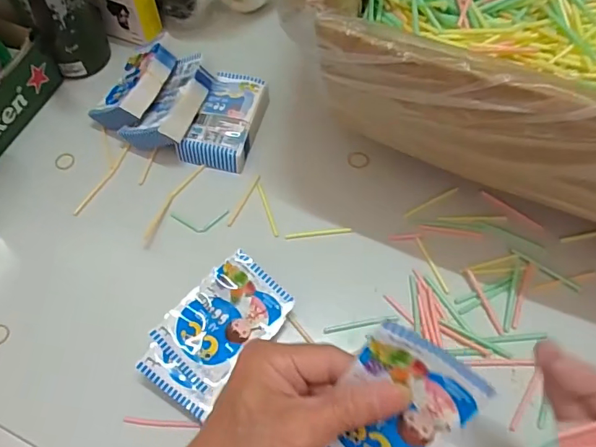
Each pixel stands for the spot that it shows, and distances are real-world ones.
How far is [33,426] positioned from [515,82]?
0.505m

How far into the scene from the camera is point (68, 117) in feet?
1.709

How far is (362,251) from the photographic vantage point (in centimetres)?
44.4

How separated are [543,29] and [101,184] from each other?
41.7 centimetres

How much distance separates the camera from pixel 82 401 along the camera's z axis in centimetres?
46.6

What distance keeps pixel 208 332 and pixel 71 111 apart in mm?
317

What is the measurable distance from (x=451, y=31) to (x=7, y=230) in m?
0.444

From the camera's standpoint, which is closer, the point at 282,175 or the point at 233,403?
the point at 233,403

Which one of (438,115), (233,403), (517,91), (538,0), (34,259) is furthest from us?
(34,259)

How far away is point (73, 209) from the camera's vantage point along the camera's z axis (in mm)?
462

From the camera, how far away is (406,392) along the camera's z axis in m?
0.265

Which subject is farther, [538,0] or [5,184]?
[5,184]

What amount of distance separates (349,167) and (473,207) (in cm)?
12.3

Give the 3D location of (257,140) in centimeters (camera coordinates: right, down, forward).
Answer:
(-4.4, -8.9, 51.1)

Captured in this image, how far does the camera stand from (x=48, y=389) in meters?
0.459

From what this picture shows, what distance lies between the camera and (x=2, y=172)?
48.6cm

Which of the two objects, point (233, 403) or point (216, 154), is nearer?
point (233, 403)

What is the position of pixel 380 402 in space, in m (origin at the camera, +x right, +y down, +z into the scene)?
(0.045, 0.098, 0.264)

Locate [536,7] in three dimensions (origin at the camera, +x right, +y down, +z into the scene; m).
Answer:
(0.189, -0.172, 0.393)

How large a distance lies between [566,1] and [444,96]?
0.544 ft

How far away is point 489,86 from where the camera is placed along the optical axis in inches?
11.56

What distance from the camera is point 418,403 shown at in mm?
267

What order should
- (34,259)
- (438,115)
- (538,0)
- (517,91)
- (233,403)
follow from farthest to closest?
(34,259), (538,0), (438,115), (517,91), (233,403)
